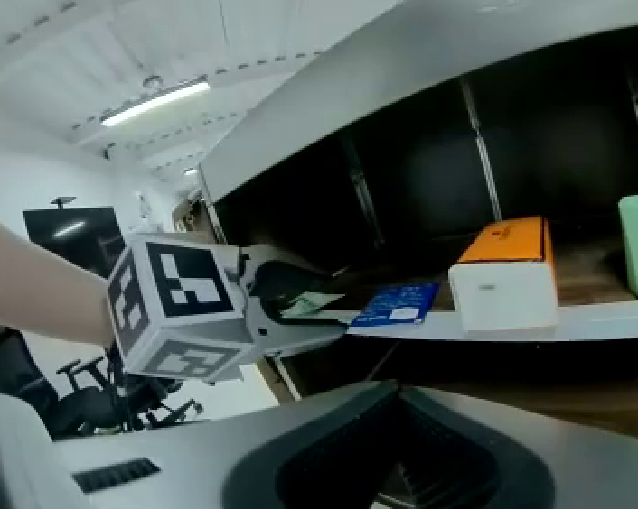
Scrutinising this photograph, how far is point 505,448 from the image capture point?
52 mm

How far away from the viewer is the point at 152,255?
16.6 cm

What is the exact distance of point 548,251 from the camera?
0.185 m

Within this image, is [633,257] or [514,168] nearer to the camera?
[633,257]

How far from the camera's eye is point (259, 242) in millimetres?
553

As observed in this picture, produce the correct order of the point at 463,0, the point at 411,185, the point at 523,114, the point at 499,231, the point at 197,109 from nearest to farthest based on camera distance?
the point at 463,0
the point at 499,231
the point at 523,114
the point at 411,185
the point at 197,109

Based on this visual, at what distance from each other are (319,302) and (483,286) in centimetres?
32.1

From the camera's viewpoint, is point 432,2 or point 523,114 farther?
point 523,114

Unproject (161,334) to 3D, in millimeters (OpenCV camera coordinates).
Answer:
(-86, 42, 144)

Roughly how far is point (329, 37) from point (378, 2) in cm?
73.6

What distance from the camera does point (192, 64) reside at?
2.671 metres

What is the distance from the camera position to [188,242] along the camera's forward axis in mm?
196

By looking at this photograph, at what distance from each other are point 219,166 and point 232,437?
41.9 centimetres

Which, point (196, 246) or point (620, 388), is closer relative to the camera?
point (196, 246)

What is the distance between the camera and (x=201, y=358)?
6.99 inches

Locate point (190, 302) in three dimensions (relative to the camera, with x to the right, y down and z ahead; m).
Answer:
(-0.079, 0.028, 0.169)

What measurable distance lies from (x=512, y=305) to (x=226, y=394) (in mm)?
1985

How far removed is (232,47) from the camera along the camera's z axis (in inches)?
102.45

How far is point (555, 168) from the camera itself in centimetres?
40.8

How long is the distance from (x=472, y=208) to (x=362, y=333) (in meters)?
0.437

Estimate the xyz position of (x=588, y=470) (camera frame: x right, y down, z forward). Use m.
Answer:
(0.058, 0.054, 0.033)

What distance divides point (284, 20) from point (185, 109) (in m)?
2.042

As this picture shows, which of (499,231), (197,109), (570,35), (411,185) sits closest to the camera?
(570,35)
